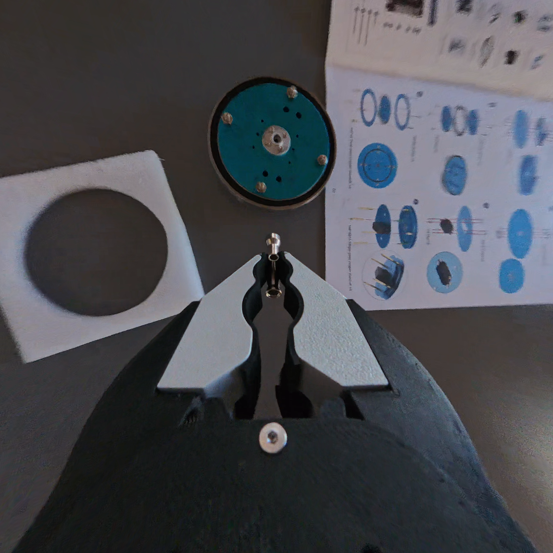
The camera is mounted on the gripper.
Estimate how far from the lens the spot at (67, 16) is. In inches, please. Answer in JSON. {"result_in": 6}
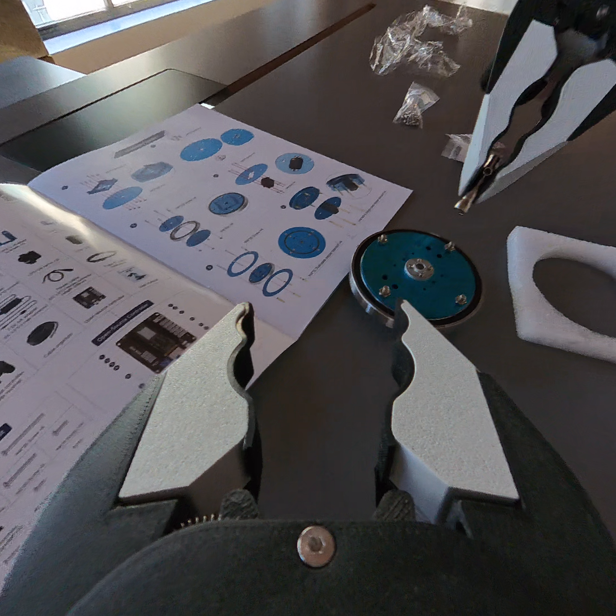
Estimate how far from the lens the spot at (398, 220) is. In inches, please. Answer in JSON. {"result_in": 11}
